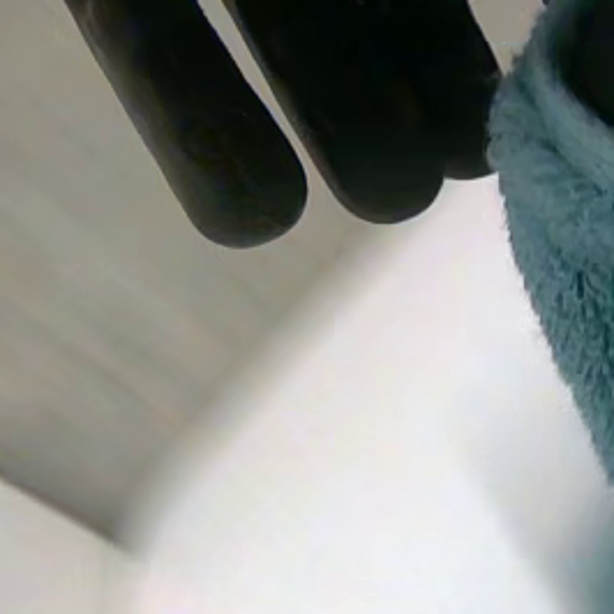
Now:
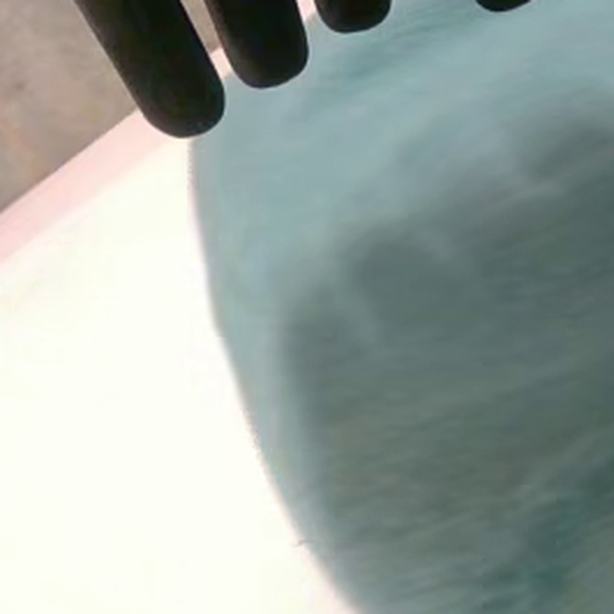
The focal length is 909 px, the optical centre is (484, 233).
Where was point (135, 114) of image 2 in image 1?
[289, 365]
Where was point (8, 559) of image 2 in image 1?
out of view
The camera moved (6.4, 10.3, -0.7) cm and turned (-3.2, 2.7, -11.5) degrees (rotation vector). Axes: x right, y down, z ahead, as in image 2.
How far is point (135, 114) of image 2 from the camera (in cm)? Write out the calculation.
In image 1: (289, 365)
Lens distortion: small
Without the rotation = (289, 365) rotated by (3.2, -2.7, 11.5) degrees = (228, 269)
Disparity in y = 269 - 114 = 155 px
Pixels from centre = 269 - 233 = 36 px
Depth = (focal length × move down - pixels from centre × move ahead) / disparity = (909 × 10.3 - 36 × (-0.7)) / 155 = (9362.7 - (-25.2)) / 155 = 9387.9 / 155 = 60.6 cm
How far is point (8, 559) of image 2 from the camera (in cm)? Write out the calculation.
In image 1: out of view, so can't triangulate
Estimated depth ≈ 25.3 cm
